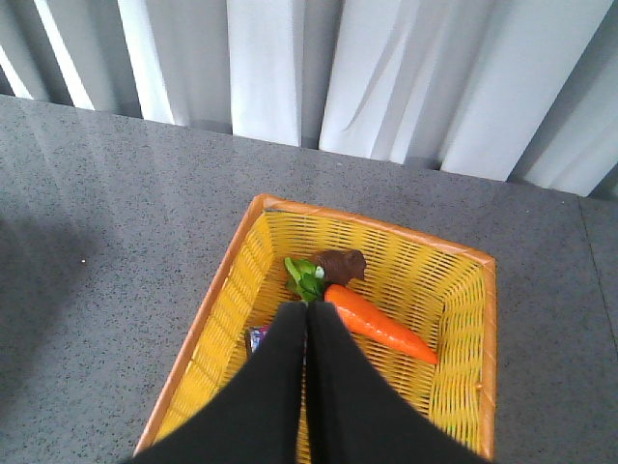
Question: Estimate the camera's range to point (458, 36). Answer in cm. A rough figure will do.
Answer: 55 centimeters

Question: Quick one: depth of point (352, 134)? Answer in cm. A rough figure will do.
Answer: 66 centimeters

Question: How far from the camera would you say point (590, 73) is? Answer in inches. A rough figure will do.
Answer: 22 inches

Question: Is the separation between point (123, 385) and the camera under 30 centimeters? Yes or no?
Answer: no

